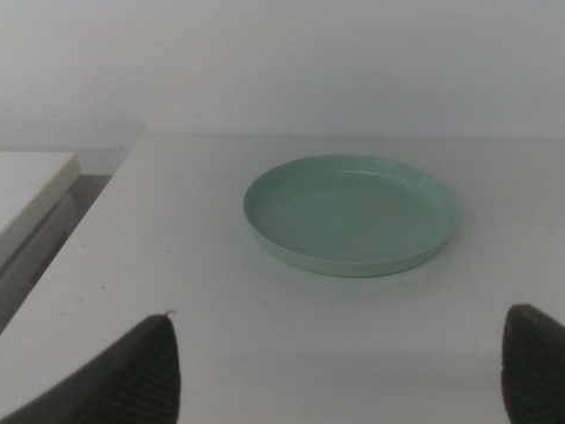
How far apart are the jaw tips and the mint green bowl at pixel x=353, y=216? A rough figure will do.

That's about 14 inches.

